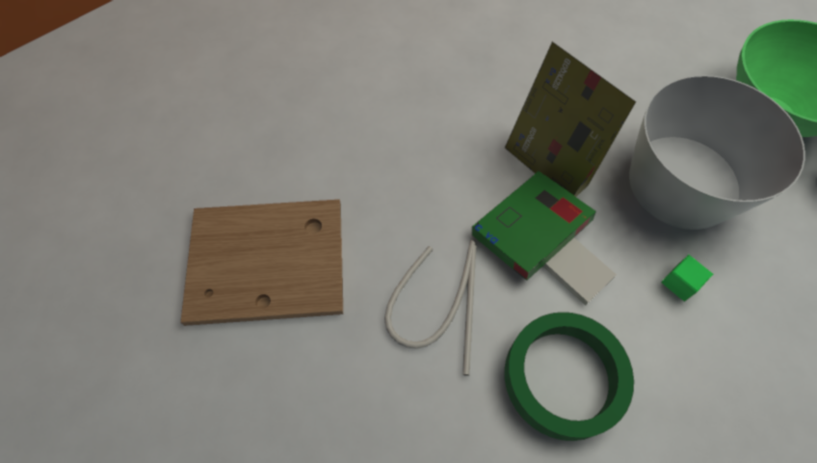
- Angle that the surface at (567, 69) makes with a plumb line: 13°
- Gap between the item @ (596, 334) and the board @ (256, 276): 0.148 metres
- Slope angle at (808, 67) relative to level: 58°
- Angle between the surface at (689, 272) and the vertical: 90°
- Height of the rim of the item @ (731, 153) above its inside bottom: 0.074 metres
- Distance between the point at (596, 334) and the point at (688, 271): 0.106 metres
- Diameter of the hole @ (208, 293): 0.008 metres
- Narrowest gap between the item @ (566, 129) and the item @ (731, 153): 0.027 metres
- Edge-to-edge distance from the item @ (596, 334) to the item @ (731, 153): 0.132 metres
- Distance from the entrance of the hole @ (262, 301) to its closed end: 0.007 metres
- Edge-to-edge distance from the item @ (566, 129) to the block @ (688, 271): 0.112 metres
